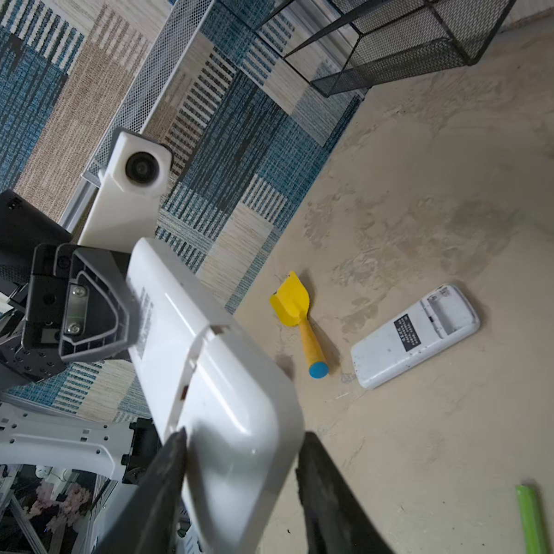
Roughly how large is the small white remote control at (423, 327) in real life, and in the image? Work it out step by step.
True size ≈ 13.1 cm
Edge pixels: (354, 367), (469, 302)
Size in pixels = √((469 - 354)² + (367 - 302)²) = 132 px
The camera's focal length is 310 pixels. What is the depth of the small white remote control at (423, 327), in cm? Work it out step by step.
Depth = focal length · true size / size in pixels = 310 · 13.1 / 132 = 30.8 cm
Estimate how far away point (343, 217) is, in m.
0.538
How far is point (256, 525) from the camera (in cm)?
8.8
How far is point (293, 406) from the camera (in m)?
0.088
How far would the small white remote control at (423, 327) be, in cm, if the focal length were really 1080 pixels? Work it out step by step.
Depth = focal length · true size / size in pixels = 1080 · 13.1 / 132 = 107.2 cm
